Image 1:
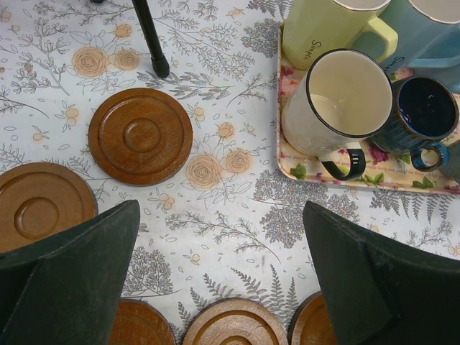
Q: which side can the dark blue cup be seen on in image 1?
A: right
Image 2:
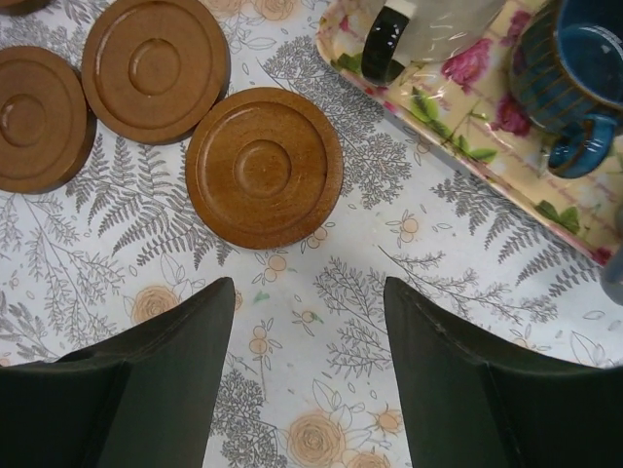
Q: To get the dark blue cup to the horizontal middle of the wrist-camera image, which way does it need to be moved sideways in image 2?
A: left
